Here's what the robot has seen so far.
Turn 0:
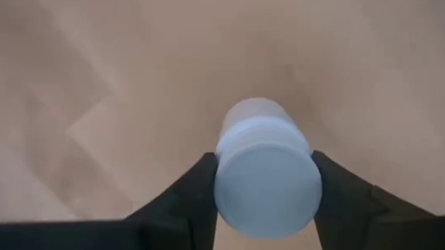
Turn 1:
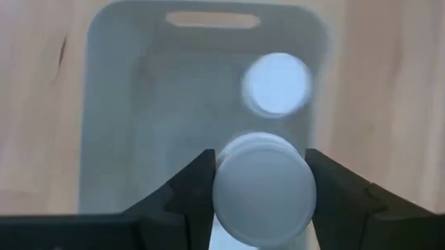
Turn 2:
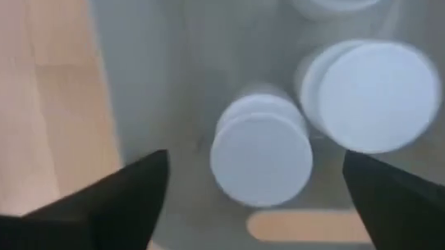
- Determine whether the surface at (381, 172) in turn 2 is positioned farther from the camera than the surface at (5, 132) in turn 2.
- no
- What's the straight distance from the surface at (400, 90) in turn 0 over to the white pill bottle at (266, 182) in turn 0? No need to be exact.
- approximately 117 millimeters
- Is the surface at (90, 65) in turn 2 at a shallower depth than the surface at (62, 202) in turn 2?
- no
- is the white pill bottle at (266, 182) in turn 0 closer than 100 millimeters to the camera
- yes
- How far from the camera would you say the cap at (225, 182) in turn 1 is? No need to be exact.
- approximately 88 millimeters
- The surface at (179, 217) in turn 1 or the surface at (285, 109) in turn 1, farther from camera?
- the surface at (285, 109) in turn 1
